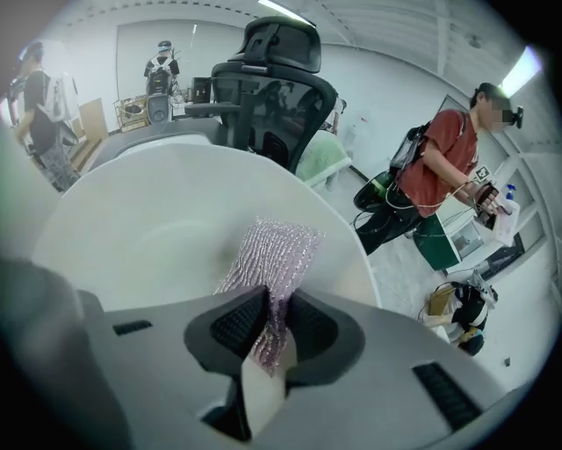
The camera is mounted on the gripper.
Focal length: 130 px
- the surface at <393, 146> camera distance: 189.5 cm
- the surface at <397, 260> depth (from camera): 136.8 cm
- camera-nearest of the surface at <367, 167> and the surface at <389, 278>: The surface at <389, 278>
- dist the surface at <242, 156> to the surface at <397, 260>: 208.3 cm
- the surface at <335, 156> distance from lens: 64.0 cm
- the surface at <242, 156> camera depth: 13.7 cm
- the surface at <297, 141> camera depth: 48.4 cm
